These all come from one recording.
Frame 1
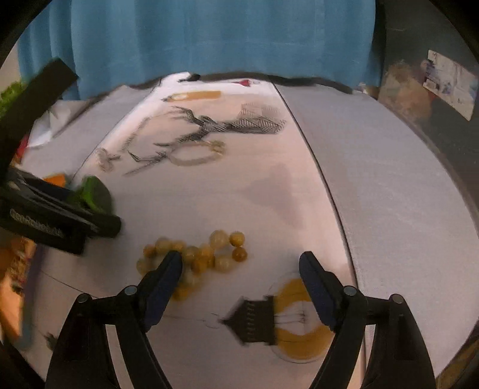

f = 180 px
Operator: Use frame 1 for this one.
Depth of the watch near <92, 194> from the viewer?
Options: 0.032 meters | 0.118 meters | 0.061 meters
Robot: 0.118 meters
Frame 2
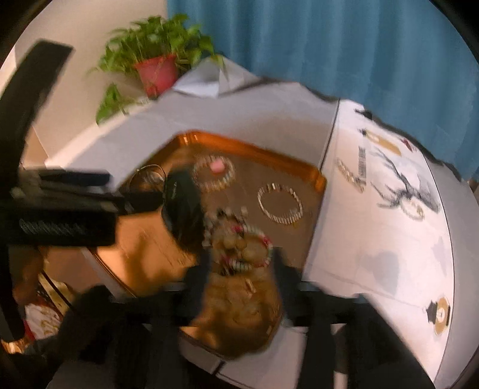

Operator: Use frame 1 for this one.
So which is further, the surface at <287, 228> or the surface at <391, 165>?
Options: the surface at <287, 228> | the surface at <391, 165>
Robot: the surface at <391, 165>
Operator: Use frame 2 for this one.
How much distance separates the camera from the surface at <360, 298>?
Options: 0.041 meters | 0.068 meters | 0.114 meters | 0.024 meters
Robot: 0.068 meters
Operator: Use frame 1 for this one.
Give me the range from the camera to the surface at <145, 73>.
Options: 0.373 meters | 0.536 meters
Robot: 0.373 meters
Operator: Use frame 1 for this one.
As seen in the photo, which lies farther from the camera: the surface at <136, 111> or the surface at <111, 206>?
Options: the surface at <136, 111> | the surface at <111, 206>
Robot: the surface at <136, 111>
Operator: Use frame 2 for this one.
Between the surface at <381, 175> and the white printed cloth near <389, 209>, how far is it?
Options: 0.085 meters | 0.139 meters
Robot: 0.085 meters
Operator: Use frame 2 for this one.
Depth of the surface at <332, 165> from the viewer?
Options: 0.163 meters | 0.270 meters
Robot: 0.270 meters
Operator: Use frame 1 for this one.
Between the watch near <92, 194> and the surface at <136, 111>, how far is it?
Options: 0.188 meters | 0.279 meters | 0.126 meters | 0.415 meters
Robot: 0.279 meters
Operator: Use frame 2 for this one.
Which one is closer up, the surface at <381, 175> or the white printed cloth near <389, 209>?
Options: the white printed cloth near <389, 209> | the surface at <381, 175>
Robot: the white printed cloth near <389, 209>
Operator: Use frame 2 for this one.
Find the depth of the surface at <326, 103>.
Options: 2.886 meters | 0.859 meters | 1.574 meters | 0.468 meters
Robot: 0.468 meters
